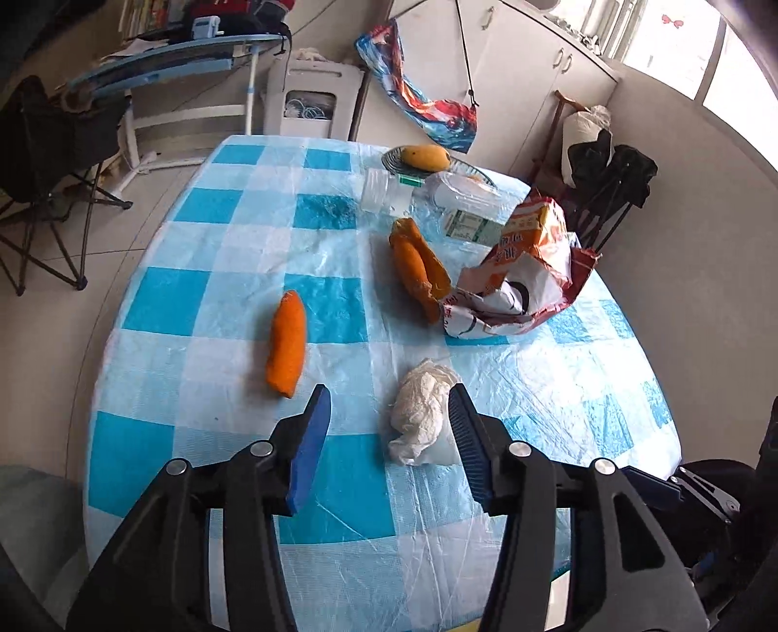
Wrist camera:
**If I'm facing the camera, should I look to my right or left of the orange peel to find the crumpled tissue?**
left

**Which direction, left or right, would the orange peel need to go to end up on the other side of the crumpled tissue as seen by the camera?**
right

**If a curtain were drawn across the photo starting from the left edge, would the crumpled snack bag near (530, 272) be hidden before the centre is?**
no

